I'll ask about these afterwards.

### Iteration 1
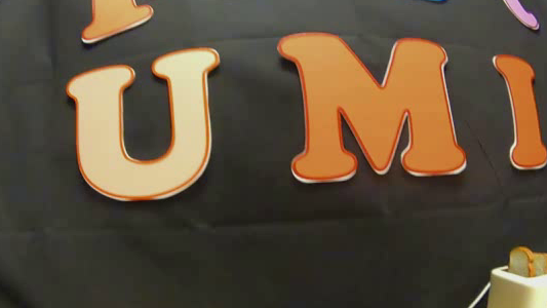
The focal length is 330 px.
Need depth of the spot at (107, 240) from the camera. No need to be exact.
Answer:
~54 cm
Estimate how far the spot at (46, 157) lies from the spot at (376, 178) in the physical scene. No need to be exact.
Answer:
~65 cm
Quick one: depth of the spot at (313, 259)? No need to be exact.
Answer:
~56 cm

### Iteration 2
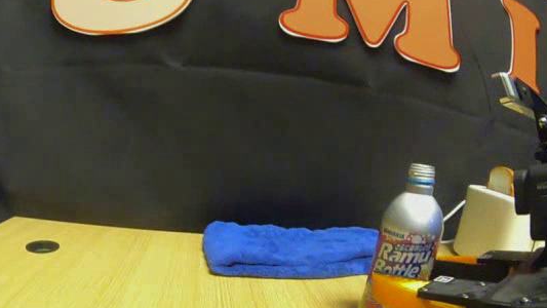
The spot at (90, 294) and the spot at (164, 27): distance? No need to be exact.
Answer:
~48 cm
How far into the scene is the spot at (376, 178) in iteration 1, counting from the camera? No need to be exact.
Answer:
~58 cm
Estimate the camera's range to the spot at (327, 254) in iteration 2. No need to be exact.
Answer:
~47 cm
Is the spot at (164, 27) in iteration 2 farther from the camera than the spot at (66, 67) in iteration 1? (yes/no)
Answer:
No
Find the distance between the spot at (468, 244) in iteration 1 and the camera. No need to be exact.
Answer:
~56 cm
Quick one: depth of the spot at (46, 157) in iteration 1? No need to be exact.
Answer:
~56 cm
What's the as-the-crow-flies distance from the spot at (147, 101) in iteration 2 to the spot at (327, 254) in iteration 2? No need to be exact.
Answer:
~40 cm
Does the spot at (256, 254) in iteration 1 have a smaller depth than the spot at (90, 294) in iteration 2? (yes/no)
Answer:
No
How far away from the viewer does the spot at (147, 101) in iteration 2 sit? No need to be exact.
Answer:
~52 cm
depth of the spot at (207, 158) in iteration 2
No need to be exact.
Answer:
~56 cm
